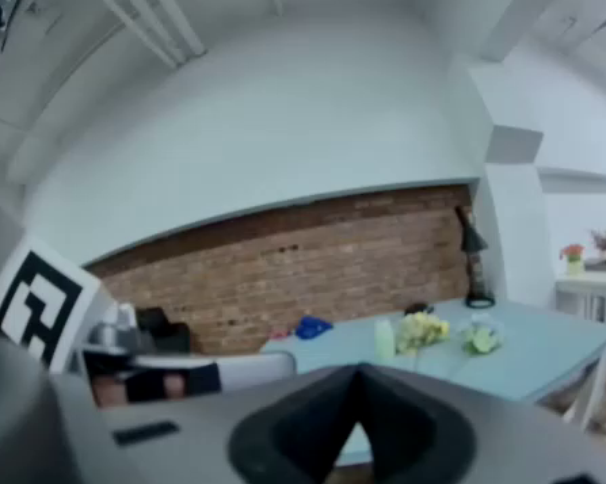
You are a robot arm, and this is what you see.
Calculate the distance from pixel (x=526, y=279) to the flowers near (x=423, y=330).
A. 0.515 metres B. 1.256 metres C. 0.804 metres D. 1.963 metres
C

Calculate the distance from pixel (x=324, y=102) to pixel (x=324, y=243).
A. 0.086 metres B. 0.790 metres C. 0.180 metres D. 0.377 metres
B

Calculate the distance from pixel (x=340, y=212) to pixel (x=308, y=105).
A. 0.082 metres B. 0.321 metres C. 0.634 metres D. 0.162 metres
C

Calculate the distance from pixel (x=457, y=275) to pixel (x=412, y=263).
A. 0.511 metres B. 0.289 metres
B

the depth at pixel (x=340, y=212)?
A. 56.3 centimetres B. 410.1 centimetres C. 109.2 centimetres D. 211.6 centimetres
C

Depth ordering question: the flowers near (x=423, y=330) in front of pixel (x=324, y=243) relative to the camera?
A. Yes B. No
A

